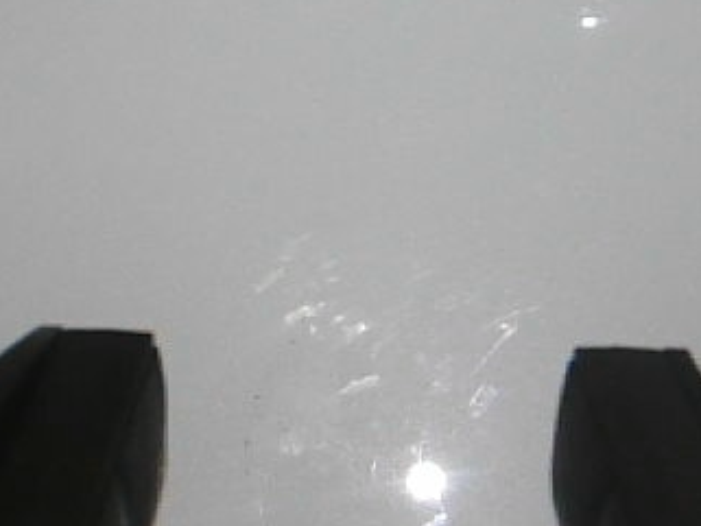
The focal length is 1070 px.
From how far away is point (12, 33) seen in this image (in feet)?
2.13

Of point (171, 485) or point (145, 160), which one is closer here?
point (171, 485)

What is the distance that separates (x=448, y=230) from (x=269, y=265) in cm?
8.3

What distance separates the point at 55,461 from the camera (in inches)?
3.69

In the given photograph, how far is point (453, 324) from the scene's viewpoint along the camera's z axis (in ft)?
1.47

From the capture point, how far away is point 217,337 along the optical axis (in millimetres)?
465

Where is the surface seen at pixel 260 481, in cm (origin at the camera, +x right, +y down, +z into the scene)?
(-3.4, 8.2, 41.6)

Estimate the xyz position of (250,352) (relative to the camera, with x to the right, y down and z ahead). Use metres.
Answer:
(-0.042, 0.037, 0.457)

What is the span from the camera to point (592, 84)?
0.53 meters

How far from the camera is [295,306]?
1.539 feet

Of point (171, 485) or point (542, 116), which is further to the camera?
point (542, 116)

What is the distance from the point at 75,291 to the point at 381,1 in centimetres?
24.7

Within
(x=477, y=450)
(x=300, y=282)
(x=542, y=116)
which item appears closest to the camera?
(x=477, y=450)

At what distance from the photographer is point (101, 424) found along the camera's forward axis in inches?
3.88

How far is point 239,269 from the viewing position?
48.9 centimetres

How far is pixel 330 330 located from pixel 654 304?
0.439 feet

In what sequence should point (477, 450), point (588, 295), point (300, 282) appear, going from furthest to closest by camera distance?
point (300, 282), point (588, 295), point (477, 450)

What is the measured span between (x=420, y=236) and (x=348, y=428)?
4.02 inches

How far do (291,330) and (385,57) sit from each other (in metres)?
0.19

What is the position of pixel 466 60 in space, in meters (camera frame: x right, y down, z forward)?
(0.062, -0.108, 0.563)

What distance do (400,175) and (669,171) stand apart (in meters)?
0.12

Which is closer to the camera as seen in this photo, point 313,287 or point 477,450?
point 477,450

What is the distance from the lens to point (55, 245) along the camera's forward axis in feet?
1.70
